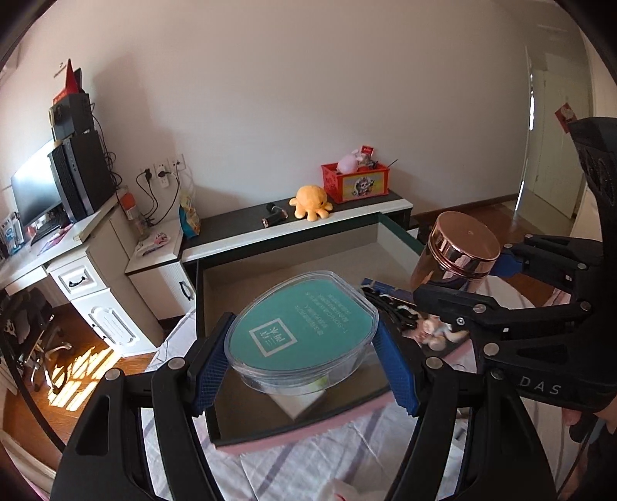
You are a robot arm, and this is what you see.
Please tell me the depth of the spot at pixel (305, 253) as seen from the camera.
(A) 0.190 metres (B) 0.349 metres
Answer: B
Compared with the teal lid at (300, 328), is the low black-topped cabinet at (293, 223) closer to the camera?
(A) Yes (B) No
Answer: B
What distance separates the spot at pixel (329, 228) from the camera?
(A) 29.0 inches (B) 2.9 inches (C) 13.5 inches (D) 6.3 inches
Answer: C
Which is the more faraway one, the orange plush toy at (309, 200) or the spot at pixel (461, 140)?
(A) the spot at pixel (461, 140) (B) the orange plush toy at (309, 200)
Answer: A
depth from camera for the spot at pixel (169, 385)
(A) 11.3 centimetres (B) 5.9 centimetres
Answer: B
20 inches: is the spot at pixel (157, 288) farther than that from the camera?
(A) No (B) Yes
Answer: B
